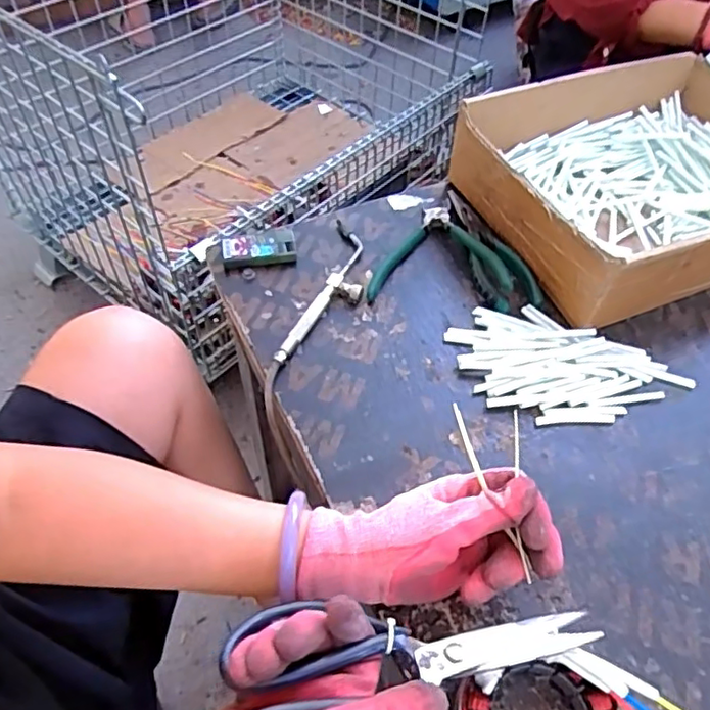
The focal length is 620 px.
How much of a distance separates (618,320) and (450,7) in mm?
944

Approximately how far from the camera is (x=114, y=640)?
47.0 cm

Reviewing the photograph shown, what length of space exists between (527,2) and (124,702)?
3.958ft

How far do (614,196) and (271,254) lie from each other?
35.6cm

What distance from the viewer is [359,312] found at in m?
0.54

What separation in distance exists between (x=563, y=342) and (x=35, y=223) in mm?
1127

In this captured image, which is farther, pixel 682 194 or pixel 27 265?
pixel 27 265

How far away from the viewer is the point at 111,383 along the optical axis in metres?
0.48

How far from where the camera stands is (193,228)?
3.879ft

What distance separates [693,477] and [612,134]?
395 mm

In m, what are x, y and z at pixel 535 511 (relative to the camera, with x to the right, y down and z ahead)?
(0.103, 0.088, 0.353)

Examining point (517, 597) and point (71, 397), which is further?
point (71, 397)

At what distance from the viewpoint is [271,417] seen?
1.594 feet

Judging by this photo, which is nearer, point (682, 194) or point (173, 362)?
point (173, 362)

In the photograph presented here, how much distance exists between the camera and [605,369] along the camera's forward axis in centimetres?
50.2

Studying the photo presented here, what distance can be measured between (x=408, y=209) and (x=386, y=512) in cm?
34.8

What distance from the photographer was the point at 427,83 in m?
1.33

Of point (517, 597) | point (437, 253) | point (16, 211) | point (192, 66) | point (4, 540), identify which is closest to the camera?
point (4, 540)

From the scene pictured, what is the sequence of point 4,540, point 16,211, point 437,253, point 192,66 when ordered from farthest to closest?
point 192,66
point 16,211
point 437,253
point 4,540

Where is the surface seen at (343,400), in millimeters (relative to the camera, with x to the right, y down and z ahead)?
(-8, 35, 483)

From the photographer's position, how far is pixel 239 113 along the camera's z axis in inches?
59.22

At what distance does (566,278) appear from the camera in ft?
1.69

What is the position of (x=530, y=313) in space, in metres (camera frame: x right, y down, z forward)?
(0.156, -0.038, 0.540)
